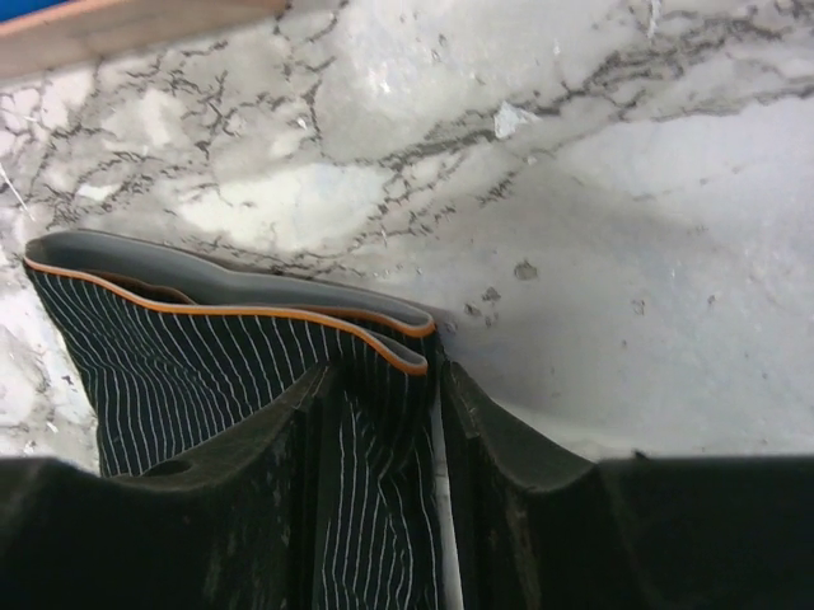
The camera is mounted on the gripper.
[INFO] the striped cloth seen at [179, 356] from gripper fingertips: 79 millimeters
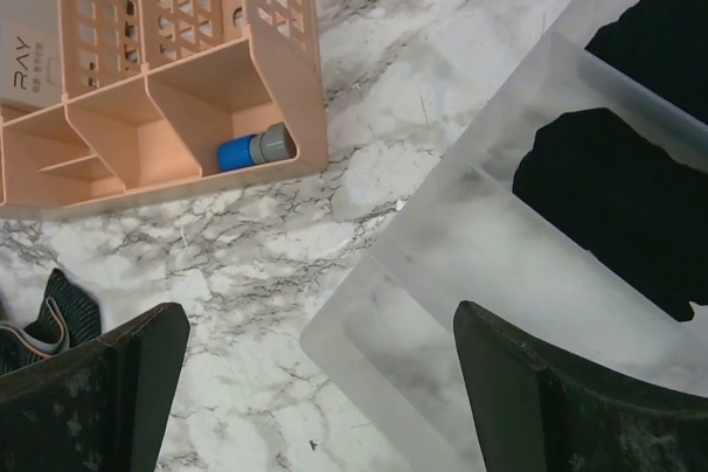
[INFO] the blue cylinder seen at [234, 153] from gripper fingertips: 216 millimeters
